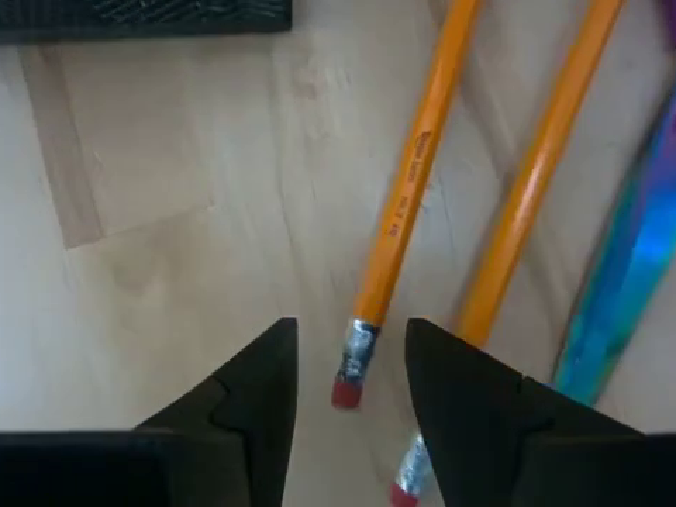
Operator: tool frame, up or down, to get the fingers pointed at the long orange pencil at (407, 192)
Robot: Up
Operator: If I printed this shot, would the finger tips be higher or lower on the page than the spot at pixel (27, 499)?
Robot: Higher
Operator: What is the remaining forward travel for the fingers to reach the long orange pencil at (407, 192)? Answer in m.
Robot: 0.023 m
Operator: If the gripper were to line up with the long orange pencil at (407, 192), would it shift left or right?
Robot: Right
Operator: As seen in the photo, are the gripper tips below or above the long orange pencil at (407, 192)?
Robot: Below
